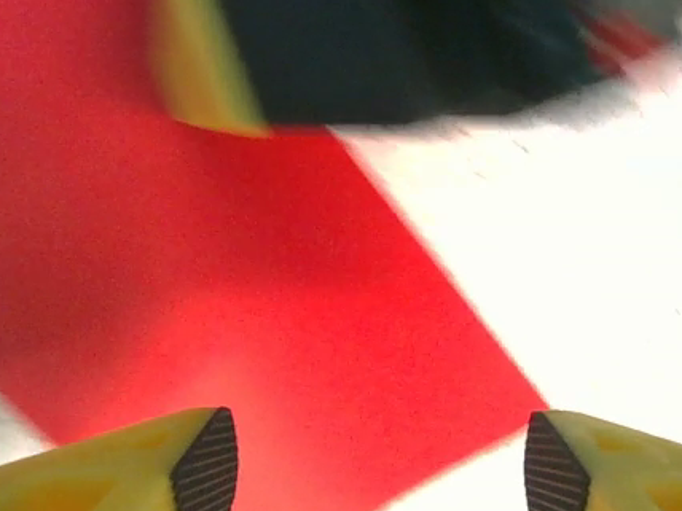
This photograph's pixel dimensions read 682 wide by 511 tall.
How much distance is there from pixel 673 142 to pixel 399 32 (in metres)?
0.170

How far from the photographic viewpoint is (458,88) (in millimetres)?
98

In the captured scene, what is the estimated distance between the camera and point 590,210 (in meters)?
0.205

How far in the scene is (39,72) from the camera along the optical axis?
14.2 centimetres

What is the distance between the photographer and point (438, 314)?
0.599ft

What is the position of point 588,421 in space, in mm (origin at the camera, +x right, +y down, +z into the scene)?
(33, 22, 83)

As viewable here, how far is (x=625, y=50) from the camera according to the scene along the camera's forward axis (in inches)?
2.80

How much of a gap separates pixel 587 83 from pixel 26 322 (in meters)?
0.127

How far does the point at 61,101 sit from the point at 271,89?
0.209 ft

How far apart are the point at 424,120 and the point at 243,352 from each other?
0.088m

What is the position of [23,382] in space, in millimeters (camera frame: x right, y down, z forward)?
(-71, 28, 143)

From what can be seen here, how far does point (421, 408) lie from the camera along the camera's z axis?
0.181m

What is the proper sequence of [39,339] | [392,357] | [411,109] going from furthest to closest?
[392,357]
[39,339]
[411,109]

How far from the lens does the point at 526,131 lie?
19.4 centimetres

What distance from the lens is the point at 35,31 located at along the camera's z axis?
14.1 centimetres

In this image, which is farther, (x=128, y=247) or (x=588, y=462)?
(x=128, y=247)

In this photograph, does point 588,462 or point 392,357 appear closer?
point 588,462

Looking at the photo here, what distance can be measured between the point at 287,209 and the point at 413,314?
4.8 cm

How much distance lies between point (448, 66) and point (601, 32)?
30 millimetres

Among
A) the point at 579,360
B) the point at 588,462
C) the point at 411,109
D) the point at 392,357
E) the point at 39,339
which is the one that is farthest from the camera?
the point at 579,360

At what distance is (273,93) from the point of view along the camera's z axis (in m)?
0.108

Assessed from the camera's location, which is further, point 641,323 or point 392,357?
point 641,323

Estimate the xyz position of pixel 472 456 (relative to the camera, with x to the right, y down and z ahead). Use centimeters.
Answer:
(4.0, 6.0, 18.8)
